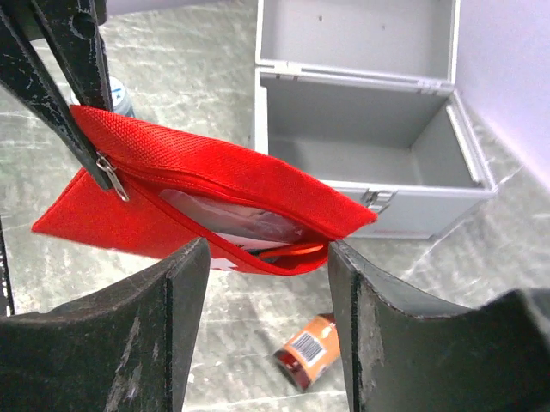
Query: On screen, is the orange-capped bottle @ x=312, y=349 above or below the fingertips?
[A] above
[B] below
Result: [B] below
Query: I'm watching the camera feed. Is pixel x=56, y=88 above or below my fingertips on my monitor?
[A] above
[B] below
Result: [A] above
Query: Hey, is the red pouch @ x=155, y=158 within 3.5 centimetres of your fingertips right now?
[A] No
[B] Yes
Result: [A] No
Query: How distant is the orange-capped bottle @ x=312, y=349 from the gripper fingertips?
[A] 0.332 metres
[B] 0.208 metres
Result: [B] 0.208 metres
